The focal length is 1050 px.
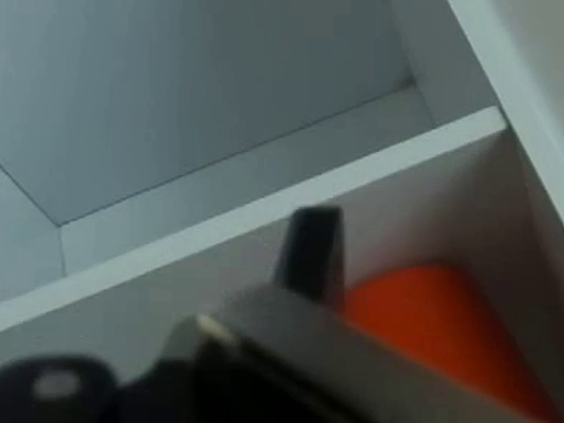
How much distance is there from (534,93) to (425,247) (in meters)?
0.06

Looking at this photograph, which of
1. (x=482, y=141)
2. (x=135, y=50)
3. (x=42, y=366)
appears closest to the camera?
(x=42, y=366)

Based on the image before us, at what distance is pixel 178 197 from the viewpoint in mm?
629

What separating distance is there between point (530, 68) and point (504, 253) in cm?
6.9

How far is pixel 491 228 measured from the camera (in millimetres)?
332

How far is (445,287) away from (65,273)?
13.28 inches

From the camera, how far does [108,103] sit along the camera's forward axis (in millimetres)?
581

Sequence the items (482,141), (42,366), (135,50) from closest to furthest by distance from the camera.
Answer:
(42,366)
(482,141)
(135,50)

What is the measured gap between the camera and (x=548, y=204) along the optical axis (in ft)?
0.92

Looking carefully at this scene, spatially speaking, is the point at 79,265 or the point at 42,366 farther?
the point at 79,265

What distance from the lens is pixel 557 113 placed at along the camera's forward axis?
0.954ft

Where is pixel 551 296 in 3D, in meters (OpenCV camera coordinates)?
(0.088, 0.028, 0.339)

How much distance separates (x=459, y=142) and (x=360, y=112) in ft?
1.05

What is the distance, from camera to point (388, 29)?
57.5 centimetres

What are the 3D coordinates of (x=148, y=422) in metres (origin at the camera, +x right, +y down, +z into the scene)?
(-0.013, 0.021, 0.111)

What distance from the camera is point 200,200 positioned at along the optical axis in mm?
623

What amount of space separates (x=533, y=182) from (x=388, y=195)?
0.04 meters

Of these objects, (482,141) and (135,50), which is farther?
(135,50)

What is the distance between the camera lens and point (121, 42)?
0.55m

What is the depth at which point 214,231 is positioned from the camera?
0.31 m

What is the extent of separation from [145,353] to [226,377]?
0.23 m

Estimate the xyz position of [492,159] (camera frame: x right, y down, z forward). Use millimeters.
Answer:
(62, -15, 305)

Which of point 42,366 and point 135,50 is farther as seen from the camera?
point 135,50
